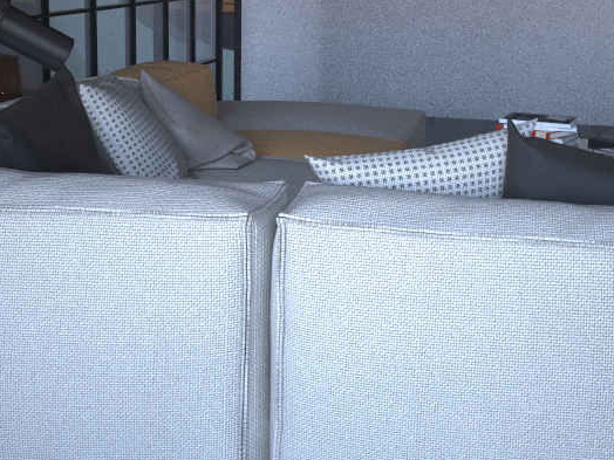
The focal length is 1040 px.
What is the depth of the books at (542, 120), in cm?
385.5
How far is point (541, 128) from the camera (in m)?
3.85
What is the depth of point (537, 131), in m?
3.83
